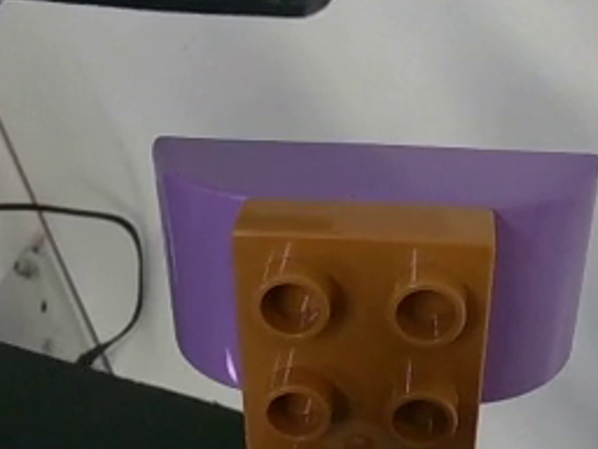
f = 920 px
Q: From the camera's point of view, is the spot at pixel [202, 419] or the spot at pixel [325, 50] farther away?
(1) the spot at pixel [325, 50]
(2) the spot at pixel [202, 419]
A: (1) the spot at pixel [325, 50]
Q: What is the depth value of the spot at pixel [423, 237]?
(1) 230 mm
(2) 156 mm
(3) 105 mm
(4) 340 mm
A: (3) 105 mm
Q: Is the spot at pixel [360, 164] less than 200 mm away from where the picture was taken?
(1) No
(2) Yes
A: (2) Yes
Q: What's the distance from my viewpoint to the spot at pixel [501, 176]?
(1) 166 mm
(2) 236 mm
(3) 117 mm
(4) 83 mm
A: (3) 117 mm
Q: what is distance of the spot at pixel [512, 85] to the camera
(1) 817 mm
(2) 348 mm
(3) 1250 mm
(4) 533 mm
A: (2) 348 mm
